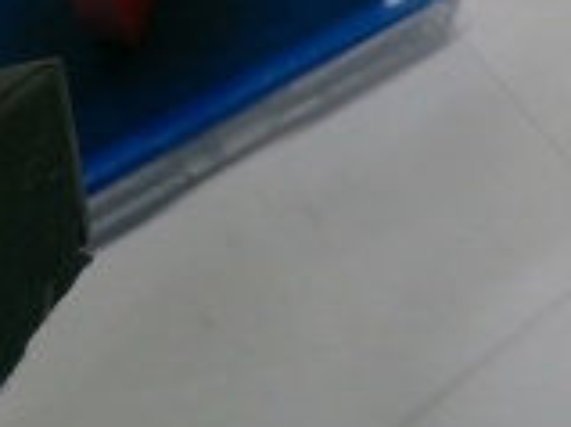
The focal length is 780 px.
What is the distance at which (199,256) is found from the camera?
183mm

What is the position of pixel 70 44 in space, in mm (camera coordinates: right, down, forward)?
(-49, -39, 188)

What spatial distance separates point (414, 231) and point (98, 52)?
0.276 feet

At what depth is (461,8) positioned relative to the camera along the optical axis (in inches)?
8.09

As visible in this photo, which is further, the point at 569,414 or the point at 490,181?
the point at 490,181

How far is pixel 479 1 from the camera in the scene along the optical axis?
206 millimetres

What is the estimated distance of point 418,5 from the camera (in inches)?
7.39

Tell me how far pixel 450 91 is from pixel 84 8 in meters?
0.089

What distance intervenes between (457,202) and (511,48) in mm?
48

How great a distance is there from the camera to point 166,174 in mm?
185

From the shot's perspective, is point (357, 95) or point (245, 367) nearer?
point (245, 367)

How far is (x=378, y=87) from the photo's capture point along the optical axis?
197 millimetres

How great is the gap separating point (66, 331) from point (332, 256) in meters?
0.059

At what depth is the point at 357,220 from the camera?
0.184 metres

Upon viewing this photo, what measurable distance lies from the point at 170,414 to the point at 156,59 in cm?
7.9

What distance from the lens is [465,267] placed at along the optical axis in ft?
0.587

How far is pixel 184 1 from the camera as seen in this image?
7.53 inches

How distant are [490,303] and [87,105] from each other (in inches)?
3.97

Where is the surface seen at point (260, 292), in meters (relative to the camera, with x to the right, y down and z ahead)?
(-0.005, 0.017, 0.179)

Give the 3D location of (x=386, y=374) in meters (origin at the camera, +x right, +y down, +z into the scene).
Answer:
(0.023, 0.035, 0.171)
